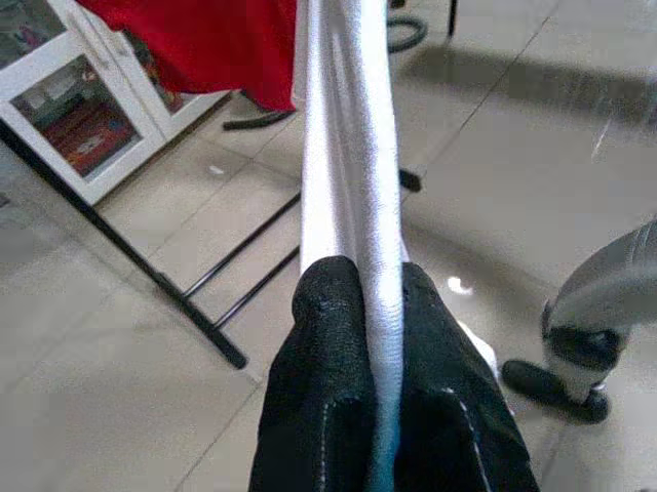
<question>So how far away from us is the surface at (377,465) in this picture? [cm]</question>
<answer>About 6.4 cm.</answer>
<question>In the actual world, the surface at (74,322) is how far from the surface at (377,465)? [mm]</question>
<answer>About 1208 mm.</answer>
